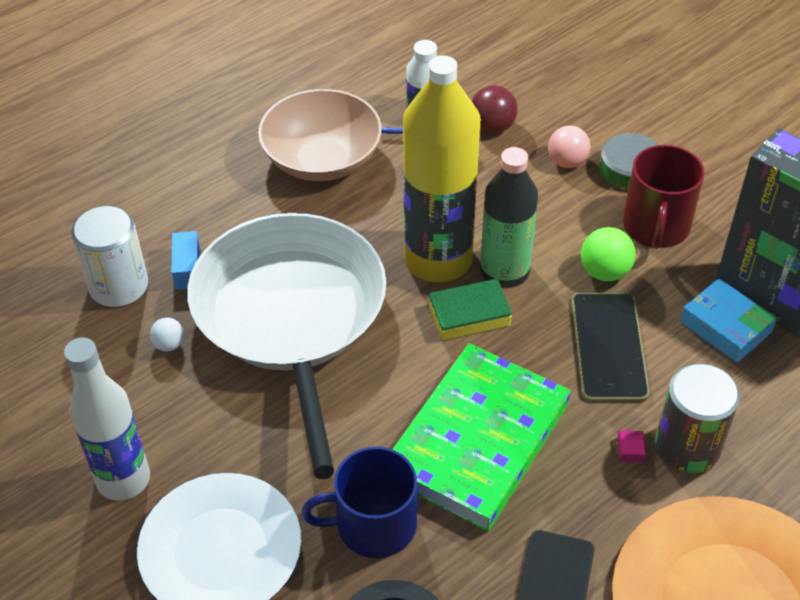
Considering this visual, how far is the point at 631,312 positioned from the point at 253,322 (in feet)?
1.520

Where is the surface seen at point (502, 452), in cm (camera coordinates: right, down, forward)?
(11.3, 16.8, 135.0)

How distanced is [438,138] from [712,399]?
0.411 metres

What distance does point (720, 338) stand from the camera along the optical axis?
1.461 metres

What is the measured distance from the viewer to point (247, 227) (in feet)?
5.102

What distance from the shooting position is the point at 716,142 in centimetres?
171.0

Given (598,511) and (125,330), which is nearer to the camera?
(598,511)

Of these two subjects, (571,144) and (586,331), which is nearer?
(586,331)

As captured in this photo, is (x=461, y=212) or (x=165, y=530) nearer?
(x=165, y=530)

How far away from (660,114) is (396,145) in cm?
38.1

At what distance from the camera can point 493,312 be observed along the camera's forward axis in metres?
1.482

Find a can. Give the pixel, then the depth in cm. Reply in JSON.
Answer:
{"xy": [696, 418], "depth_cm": 128.3}

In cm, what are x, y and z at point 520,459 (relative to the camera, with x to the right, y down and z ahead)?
(13.2, 17.5, 134.4)

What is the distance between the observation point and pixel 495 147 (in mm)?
1707

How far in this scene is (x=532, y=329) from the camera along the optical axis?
4.912ft

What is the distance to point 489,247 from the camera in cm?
149.8

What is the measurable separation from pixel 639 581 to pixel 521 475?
0.563 ft

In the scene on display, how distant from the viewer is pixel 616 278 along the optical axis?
4.985 ft

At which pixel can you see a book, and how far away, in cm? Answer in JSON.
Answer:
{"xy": [480, 434], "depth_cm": 136.5}
